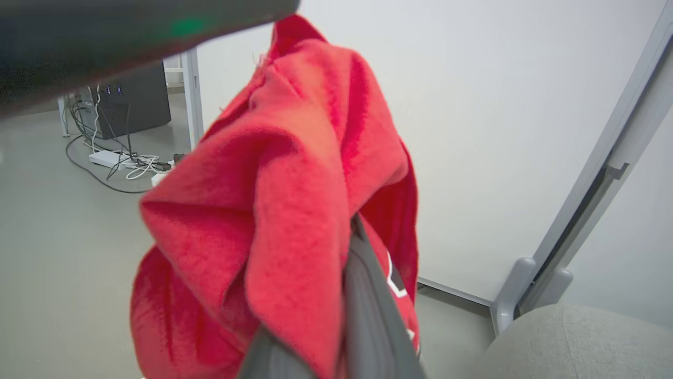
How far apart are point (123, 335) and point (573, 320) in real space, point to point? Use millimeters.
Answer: Roughly 844 mm.
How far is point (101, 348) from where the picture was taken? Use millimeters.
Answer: Roughly 529 mm.
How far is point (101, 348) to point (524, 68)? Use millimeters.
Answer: Roughly 1027 mm.
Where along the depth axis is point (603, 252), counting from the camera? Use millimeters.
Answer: Roughly 519 mm.
